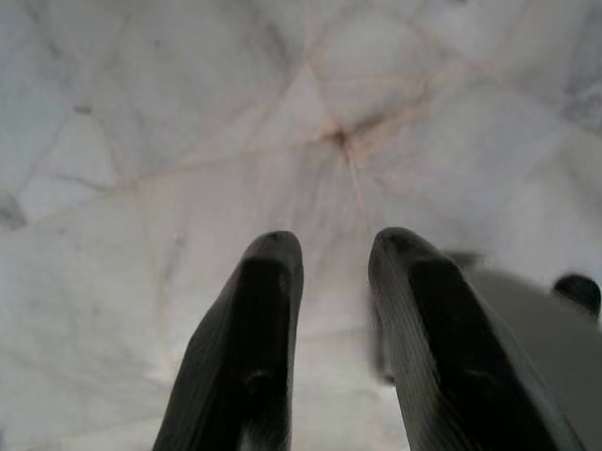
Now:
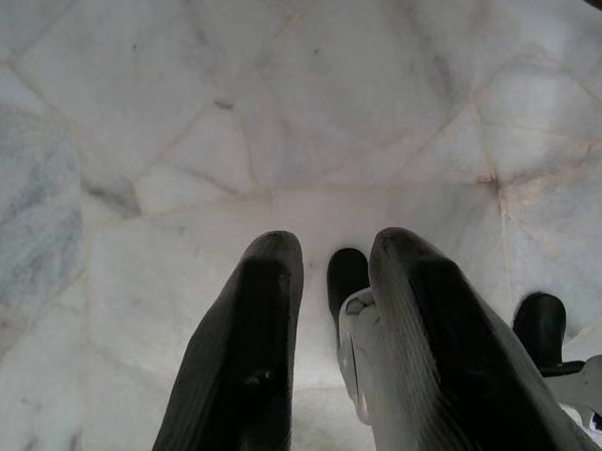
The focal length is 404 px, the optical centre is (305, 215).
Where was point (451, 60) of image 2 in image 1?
[283, 26]
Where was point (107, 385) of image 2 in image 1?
[19, 383]
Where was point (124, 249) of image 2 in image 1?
[16, 258]
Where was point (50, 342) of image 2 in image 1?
out of view
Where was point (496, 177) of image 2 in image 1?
[341, 129]
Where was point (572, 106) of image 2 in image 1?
[404, 48]
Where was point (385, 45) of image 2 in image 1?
[219, 24]
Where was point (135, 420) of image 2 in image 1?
[48, 411]
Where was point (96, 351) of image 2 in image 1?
[6, 354]
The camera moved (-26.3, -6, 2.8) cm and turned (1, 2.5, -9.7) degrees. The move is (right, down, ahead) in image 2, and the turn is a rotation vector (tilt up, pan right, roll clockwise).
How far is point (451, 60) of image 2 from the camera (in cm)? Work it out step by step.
In image 1: (283, 26)
Lens distortion: small
With the camera's turn undone = (283, 26) rotated by (-1, -2.5, 9.7) degrees = (297, 32)
Disparity in x = 297 - 451 = -154 px
Pixels from centre = 297 - 305 = -8 px
Depth = (focal length * move right - pixels from centre * move ahead) / disparity = (404 * (-26.3) - (-8) * 2.8) / (-154) = (-10625.2 - (-22.4)) / (-154) = -10602.8 / (-154) = 68.8 cm
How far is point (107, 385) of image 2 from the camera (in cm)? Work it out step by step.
In image 1: (19, 383)
Lens distortion: small
With the camera's turn undone = (19, 383) rotated by (-1, -2.5, 9.7) degrees = (-37, 343)
Disparity in x = -37 - 107 = -144 px
Pixels from centre = -37 - 305 = -342 px
Depth = (focal length * move right - pixels from centre * move ahead) / disparity = (404 * (-26.3) - (-342) * 2.8) / (-144) = (-10625.2 - (-957.6)) / (-144) = -9667.6 / (-144) = 67.1 cm
